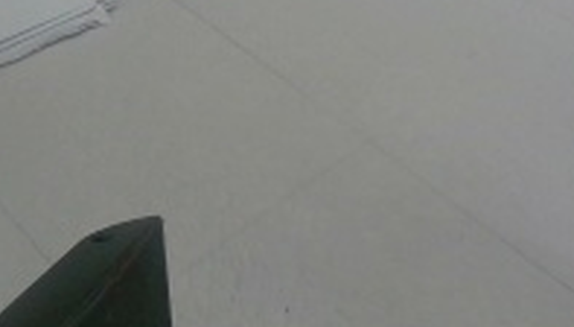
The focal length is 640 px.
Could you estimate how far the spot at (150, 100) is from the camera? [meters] 0.203
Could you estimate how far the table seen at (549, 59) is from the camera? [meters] 0.224
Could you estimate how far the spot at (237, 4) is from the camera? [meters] 0.240
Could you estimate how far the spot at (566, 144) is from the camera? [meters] 0.195
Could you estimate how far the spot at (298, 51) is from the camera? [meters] 0.222
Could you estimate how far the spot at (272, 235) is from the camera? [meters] 0.168
